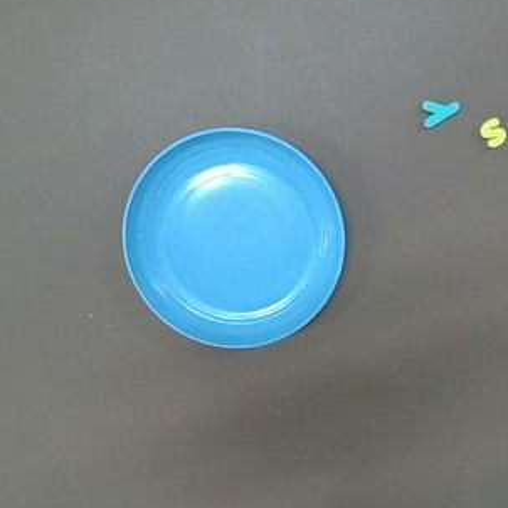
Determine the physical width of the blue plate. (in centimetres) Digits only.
19.8
